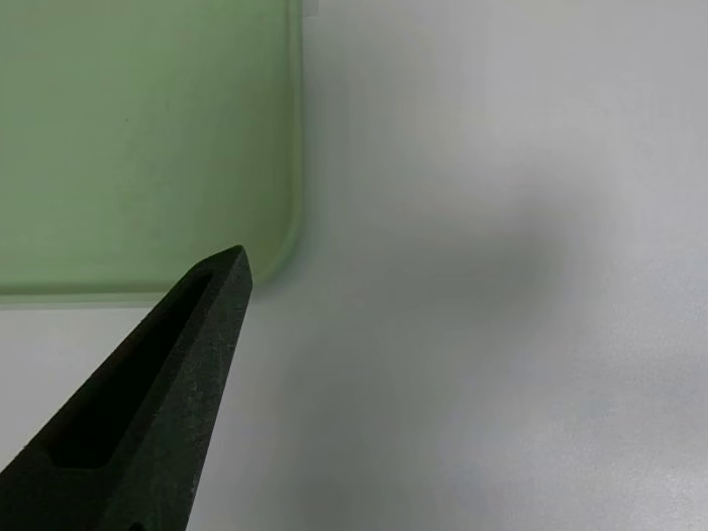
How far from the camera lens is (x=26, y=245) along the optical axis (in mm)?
285

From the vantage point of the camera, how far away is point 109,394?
8.8 cm

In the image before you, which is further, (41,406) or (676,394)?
(41,406)

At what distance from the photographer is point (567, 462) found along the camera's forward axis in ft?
0.753

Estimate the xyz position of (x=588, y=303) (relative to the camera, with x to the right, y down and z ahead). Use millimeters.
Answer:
(86, 14, 231)

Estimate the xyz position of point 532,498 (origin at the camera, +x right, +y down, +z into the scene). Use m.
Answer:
(0.066, 0.086, 0.232)

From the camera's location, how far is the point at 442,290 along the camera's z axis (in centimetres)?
24.5

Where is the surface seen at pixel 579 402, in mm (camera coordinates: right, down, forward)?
(83, 50, 230)

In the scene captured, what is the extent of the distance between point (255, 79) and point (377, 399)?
5.22 inches

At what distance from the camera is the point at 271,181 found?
0.858ft

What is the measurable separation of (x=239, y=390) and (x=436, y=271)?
9.0cm

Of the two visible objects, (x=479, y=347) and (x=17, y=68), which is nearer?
(x=479, y=347)

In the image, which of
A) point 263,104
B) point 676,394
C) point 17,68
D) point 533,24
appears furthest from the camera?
point 17,68

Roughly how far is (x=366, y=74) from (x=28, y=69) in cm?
14.0

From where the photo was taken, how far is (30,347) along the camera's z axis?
28.4cm

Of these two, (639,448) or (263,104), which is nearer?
(639,448)

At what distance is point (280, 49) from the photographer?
10.38 inches

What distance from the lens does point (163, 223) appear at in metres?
0.271

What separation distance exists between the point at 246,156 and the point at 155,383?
186 mm

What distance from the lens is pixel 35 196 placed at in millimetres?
285

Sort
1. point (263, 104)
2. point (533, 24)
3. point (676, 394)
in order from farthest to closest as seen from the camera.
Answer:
point (263, 104) > point (533, 24) > point (676, 394)

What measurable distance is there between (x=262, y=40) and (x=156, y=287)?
0.105 meters

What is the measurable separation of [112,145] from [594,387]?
0.690 feet
